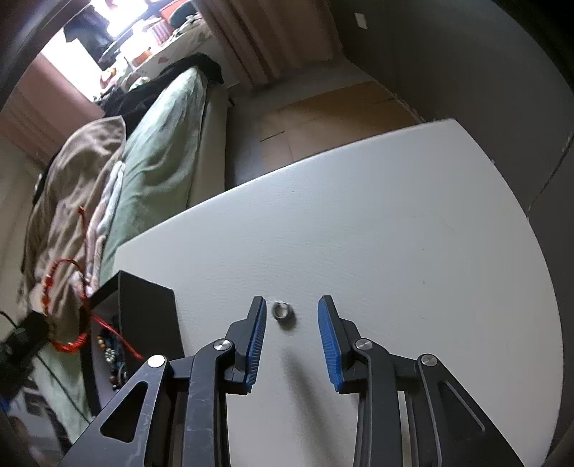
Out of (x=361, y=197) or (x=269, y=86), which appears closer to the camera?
(x=361, y=197)

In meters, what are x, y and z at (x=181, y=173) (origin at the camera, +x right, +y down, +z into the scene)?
(-0.271, -0.184, 0.485)

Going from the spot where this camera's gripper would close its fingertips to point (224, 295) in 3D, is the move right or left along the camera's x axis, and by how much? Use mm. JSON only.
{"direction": "left", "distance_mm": 50}

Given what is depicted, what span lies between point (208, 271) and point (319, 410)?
0.433 feet

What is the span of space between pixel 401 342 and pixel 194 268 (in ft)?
0.544

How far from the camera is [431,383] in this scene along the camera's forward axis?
0.052m

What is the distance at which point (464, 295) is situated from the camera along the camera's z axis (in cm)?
9.8

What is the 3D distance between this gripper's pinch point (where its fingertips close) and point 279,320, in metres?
0.015

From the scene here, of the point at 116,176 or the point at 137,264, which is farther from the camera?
the point at 116,176

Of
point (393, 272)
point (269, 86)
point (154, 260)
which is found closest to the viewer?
point (393, 272)

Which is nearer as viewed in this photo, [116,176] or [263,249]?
[263,249]

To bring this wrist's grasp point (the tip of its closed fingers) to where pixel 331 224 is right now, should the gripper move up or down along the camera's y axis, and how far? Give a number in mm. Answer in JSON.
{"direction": "up", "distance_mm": 52}

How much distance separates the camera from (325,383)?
110 millimetres

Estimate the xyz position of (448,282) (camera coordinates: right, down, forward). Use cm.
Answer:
(9.4, 2.1, 10.5)

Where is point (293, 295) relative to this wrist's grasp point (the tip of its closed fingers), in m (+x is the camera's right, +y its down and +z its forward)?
(0.001, -0.006, 0.010)

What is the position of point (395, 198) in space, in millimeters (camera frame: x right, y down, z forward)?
(72, -33, 137)

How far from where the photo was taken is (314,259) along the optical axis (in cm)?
14.3

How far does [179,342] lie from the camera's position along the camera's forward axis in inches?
6.03

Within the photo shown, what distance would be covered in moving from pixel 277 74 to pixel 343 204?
139.6 centimetres

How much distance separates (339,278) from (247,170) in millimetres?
848

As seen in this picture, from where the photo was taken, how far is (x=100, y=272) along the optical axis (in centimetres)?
25.9

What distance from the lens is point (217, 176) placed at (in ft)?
2.256

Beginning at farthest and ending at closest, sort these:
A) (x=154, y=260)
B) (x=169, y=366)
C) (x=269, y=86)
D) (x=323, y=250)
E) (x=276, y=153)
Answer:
(x=269, y=86) → (x=276, y=153) → (x=154, y=260) → (x=323, y=250) → (x=169, y=366)

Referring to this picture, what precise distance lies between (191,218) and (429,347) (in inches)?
8.80

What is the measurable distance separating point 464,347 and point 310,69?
5.235ft

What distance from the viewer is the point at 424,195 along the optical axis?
0.129 metres

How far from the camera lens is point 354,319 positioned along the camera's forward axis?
12.0cm
